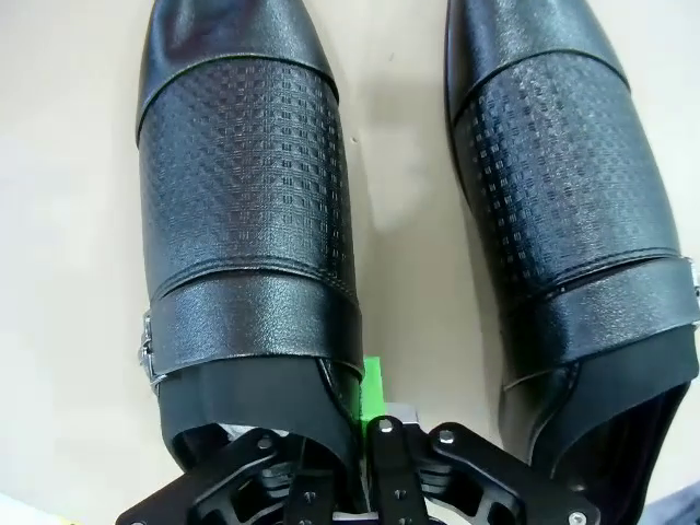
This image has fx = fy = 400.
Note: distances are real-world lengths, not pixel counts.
The straight-line distance between the spot at (282, 333) and the spot at (294, 380) is 1.3 cm.
Along the camera's viewing axis, the spot at (126, 139) is 16.6 cm out.
The estimated depth of the spot at (536, 193) from the camera is 11.4 cm.
Out of the spot at (294, 380) and the spot at (31, 263), closest to the camera is the spot at (294, 380).
The spot at (536, 193) lies at a distance from the spot at (25, 327) of about 29.7 cm.
Seen from the camera, the spot at (282, 333) lies at a depth of 10.1 cm.
